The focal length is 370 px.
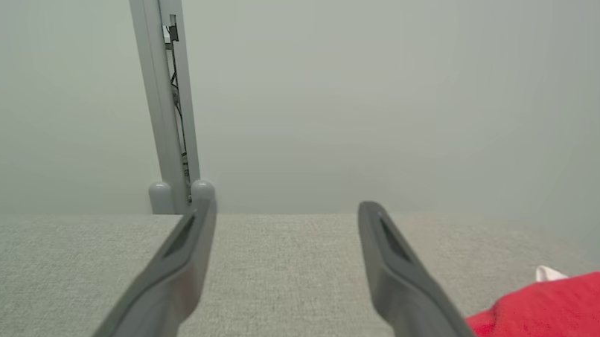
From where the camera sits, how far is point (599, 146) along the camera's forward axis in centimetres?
60.6

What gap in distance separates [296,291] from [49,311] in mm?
160

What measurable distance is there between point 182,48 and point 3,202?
1.398 feet

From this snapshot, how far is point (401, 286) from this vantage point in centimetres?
7.7

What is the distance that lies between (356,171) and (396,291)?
55.0 centimetres

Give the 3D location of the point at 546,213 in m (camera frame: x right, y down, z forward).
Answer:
(0.447, 0.083, 0.666)

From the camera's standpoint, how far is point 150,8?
1.639 feet

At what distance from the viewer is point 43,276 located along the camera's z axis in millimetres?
249

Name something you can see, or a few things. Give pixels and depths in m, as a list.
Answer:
- upright post (167, 76): 0.547 m
- pale wall (412, 76): 0.552 m

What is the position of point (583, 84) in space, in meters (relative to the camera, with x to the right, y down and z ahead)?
(0.426, -0.127, 0.559)

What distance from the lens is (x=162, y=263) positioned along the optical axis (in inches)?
3.09

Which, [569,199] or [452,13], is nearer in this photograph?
[452,13]

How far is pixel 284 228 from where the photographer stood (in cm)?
32.7

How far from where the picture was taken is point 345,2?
0.51 meters

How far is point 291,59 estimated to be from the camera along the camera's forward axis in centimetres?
53.8

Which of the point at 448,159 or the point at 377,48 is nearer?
the point at 377,48

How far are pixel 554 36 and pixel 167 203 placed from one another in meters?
0.65

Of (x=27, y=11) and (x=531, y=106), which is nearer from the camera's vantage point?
(x=27, y=11)
